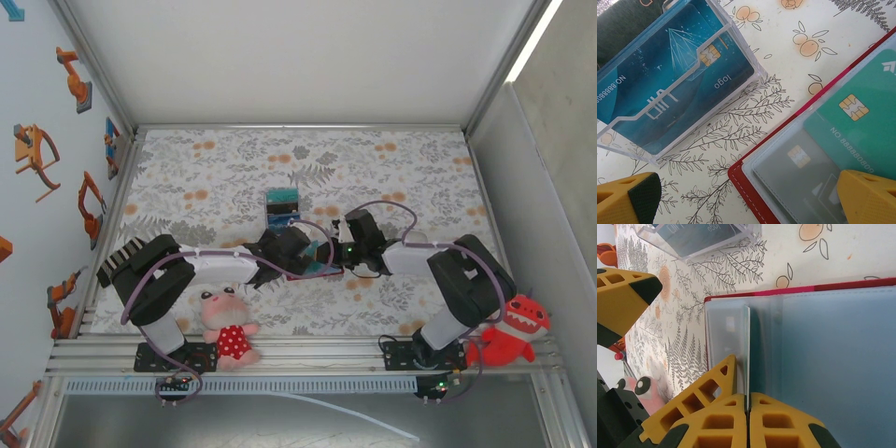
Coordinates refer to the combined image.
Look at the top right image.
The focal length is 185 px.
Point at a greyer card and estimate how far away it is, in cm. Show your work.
Pixel: (798, 156)
Endpoints: (782, 206), (833, 162)
Apparent size = √((833 - 782)² + (206 - 162)²) = 67 px
Actual size ≈ 3.6 cm
Depth = focal length × actual size / apparent size = 185 × 3.6 / 67 = 9.9 cm
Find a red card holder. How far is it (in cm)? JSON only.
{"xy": [743, 181], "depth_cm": 11.8}
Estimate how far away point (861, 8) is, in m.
0.12
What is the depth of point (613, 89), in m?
0.10
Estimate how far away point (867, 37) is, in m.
0.12
